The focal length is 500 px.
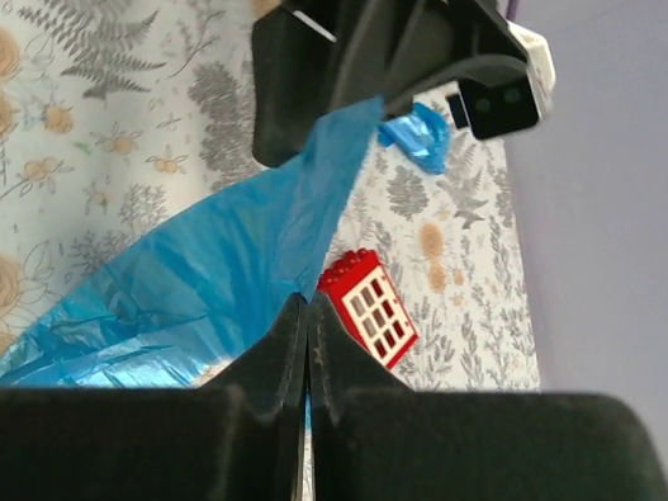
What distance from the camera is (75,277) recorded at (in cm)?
31.5

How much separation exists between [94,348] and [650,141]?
596 millimetres

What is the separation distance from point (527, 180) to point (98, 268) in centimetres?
55.0

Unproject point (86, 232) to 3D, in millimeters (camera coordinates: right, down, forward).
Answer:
(-164, -12, 323)

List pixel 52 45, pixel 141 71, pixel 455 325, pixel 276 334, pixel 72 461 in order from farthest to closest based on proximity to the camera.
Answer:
pixel 455 325 → pixel 141 71 → pixel 52 45 → pixel 276 334 → pixel 72 461

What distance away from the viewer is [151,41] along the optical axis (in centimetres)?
37.0

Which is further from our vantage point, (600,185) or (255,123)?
(600,185)

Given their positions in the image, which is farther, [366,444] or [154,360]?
[154,360]

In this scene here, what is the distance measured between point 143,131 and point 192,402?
0.362 m

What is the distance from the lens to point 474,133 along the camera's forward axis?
30.3 centimetres

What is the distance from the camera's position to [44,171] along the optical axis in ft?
1.021

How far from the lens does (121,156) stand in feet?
1.129

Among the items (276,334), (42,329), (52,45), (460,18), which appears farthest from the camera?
(52,45)

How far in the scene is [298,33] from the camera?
0.226 m

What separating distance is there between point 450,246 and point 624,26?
0.324 meters

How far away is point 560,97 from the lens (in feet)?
2.069

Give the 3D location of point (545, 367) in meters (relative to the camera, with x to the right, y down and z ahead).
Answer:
(0.278, 0.153, 0.668)

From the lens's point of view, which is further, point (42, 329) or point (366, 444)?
point (42, 329)

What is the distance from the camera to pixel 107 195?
13.16 inches

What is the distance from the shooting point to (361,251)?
0.445 m

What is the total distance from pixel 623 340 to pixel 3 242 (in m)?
0.633

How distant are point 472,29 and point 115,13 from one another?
0.274 meters

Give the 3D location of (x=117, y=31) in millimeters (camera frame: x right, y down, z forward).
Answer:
(-159, -161, 353)
